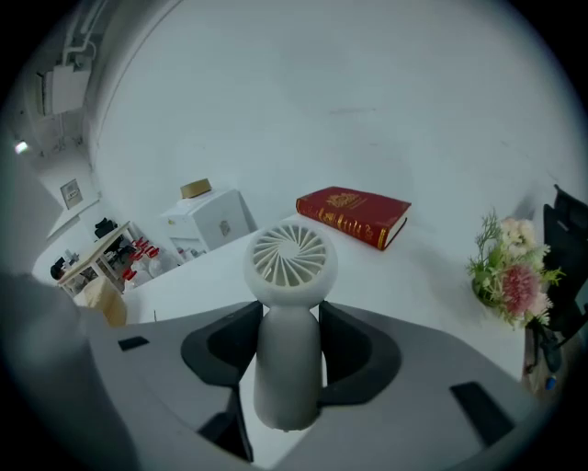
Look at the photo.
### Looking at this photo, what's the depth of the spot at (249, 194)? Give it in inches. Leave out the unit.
25.9

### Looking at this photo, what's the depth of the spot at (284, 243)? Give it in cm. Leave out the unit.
10.4

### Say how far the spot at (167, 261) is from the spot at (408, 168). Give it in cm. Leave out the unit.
181.6

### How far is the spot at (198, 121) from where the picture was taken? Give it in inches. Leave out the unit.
19.3

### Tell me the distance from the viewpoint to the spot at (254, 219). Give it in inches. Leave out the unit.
29.1

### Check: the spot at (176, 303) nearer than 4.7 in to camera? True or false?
False

